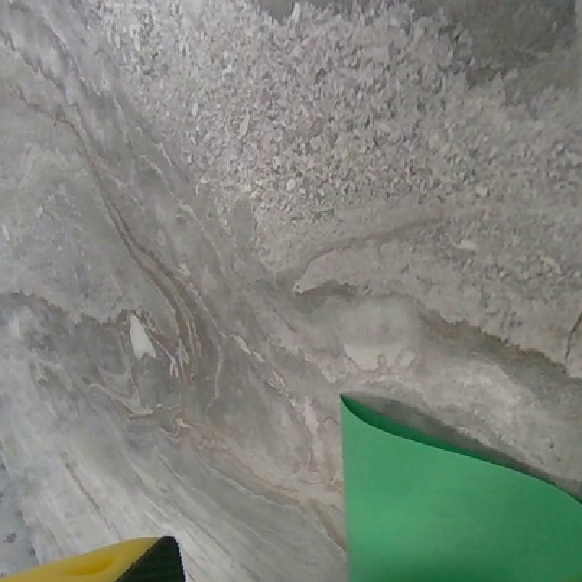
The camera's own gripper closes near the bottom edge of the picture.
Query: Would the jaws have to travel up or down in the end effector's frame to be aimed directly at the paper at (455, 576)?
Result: down
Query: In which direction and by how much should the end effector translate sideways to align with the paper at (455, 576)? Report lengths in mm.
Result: right by 18 mm
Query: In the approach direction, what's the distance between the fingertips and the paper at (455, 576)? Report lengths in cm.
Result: 1.8 cm
